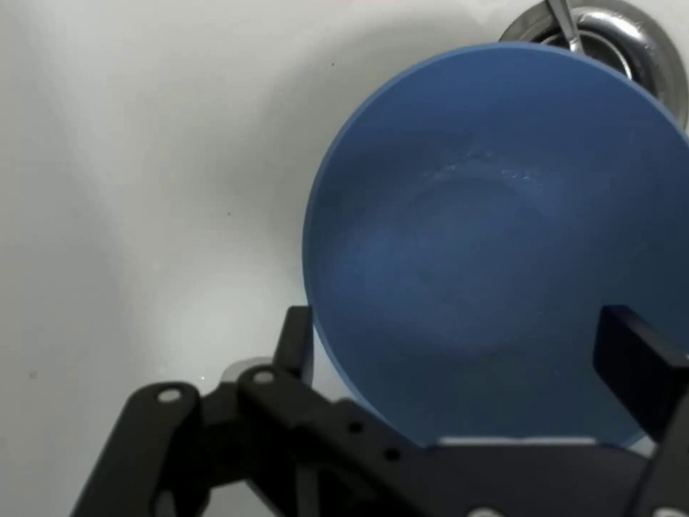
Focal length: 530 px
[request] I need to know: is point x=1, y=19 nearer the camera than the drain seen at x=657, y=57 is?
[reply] yes
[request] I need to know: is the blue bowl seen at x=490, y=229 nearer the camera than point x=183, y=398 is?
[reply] no
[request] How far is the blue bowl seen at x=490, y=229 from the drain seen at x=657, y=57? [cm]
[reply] 13.3 cm
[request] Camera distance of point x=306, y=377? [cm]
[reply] 13.9 cm
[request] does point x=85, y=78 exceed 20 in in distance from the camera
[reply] no
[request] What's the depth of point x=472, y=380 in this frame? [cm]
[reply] 25.8 cm
